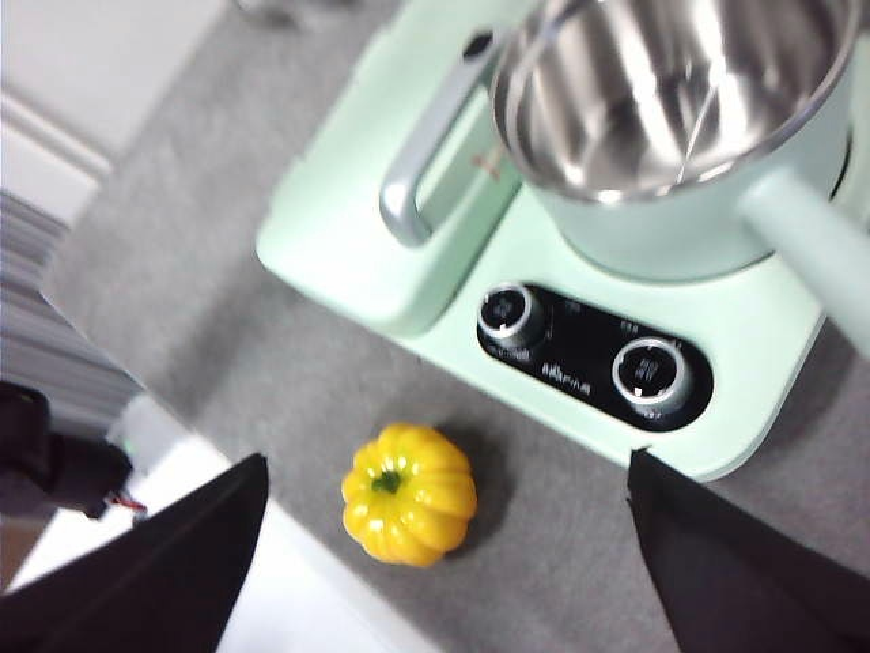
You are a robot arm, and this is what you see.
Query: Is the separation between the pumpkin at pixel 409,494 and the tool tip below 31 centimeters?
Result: yes
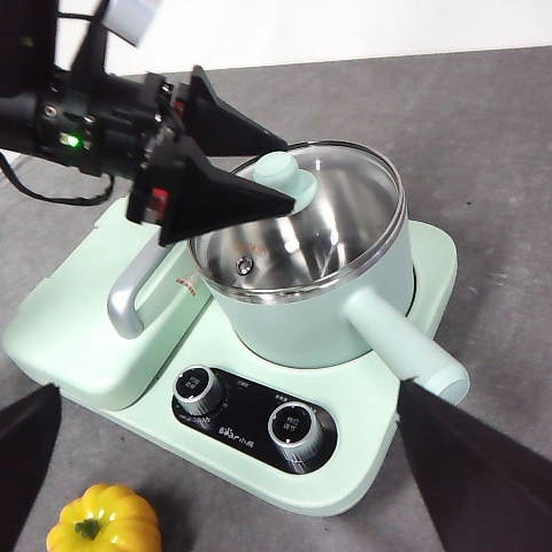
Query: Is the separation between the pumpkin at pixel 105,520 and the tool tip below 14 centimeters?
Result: no
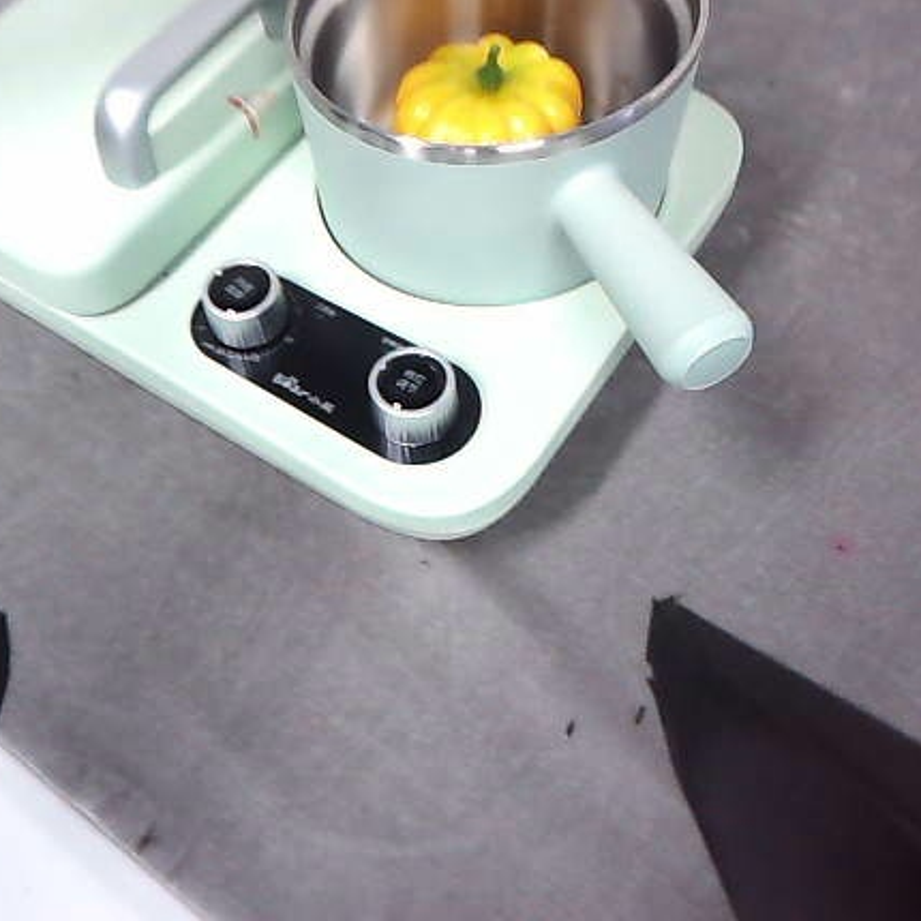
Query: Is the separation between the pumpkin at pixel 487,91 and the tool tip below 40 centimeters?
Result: yes
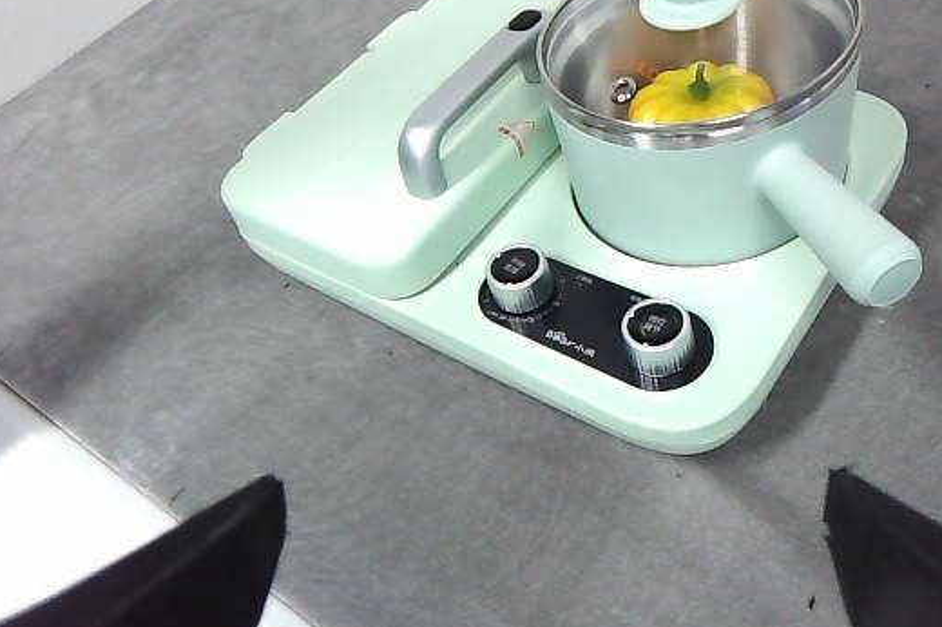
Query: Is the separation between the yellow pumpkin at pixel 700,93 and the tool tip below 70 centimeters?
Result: yes
